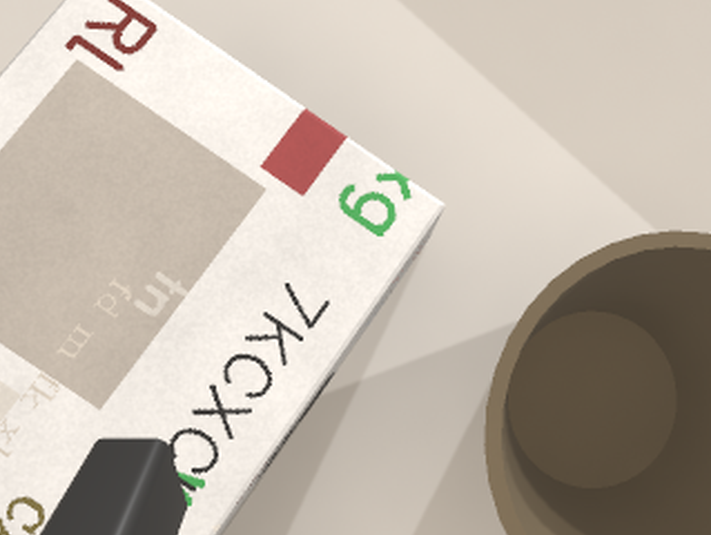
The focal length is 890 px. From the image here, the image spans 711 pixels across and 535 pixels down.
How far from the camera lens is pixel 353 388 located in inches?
9.34

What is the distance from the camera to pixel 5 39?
0.246 m

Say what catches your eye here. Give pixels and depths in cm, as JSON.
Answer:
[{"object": "cup", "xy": [676, 440], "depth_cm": 22.5}, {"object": "box", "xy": [25, 346], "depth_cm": 16.8}]

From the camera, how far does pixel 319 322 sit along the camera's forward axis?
166mm

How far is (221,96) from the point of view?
169mm

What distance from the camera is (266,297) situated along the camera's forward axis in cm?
16.6

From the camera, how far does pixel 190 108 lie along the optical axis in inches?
6.66

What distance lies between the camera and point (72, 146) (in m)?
0.169
